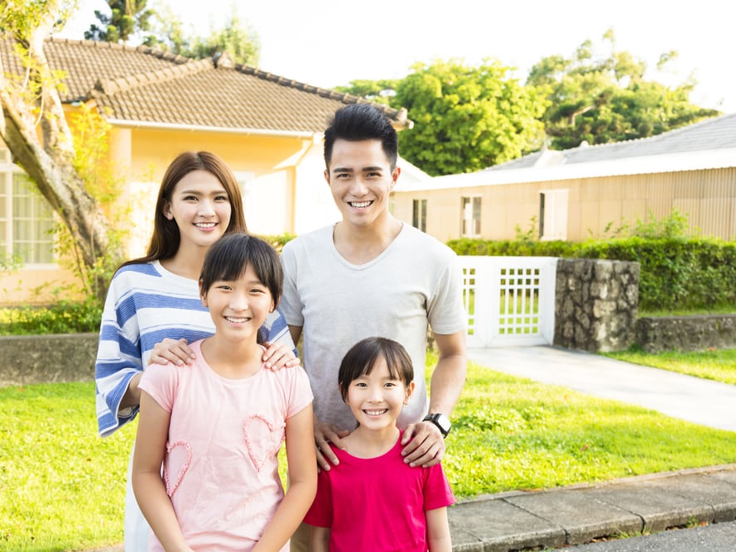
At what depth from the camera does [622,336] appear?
35.6 feet

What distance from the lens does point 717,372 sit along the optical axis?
31.0 feet

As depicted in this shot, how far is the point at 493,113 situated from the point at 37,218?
29.2 m

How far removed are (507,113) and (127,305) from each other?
38669 millimetres

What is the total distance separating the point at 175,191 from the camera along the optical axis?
2.52m

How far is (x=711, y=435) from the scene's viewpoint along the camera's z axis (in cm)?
648

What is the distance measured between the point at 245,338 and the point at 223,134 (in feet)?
38.0

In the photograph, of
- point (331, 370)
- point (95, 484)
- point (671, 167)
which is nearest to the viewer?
point (331, 370)

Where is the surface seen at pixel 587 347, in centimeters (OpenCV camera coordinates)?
(312, 101, 1087)

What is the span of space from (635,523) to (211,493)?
3.25 metres

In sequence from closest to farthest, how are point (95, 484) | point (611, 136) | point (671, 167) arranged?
point (95, 484) → point (671, 167) → point (611, 136)

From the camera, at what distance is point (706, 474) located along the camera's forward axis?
5448 millimetres

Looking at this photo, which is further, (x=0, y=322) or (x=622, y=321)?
(x=622, y=321)

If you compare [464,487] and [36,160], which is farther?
[36,160]

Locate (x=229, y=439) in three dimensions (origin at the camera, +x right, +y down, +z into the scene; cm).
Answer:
(-39, 46, 217)

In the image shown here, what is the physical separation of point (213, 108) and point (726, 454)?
1025cm

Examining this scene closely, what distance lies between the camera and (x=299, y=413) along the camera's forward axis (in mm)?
2276

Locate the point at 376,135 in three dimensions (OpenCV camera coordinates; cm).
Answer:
(3, -46, 251)

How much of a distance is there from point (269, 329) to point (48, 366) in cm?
602

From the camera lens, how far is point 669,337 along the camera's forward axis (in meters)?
10.8

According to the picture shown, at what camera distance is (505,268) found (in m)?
11.4

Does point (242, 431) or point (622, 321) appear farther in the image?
point (622, 321)

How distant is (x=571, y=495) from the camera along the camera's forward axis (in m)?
4.93
